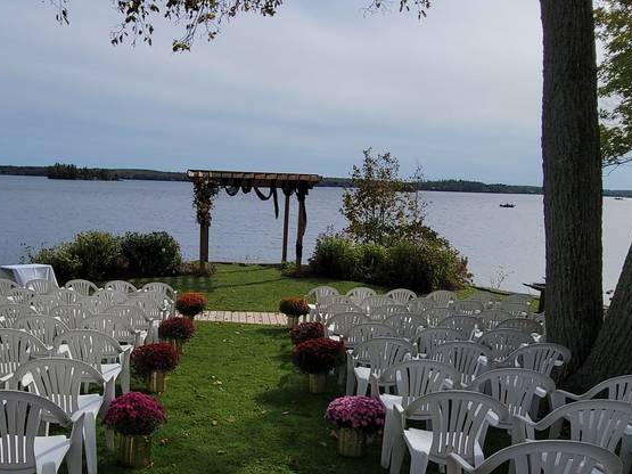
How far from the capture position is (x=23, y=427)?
10.4ft

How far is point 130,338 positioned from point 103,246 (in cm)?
896

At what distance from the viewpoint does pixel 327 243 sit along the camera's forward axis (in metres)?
16.4

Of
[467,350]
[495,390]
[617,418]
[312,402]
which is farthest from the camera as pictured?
[312,402]

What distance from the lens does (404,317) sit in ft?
22.0

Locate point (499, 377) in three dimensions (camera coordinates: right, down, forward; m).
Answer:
(1.39, 1.07, 4.07)

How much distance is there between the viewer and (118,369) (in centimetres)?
526

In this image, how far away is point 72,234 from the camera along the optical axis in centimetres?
2967

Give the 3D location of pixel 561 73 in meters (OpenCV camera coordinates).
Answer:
(2.40, -1.58, 5.43)

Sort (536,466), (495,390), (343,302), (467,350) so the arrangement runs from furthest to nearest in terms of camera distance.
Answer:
(343,302)
(467,350)
(495,390)
(536,466)

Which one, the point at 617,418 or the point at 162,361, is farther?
the point at 162,361

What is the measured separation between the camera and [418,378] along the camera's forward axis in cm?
419

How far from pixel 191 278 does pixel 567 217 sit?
11538 millimetres

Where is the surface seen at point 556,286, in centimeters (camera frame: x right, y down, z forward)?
(247, 51, 557)

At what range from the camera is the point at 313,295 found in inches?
522

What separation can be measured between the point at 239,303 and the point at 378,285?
4.62 m

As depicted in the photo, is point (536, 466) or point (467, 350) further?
point (467, 350)

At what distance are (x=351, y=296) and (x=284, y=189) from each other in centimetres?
946

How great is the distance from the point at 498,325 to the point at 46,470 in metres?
5.18

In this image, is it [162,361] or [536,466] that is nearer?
[536,466]

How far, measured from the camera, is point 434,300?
9071mm

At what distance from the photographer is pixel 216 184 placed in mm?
17103

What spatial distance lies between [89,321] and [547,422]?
467cm
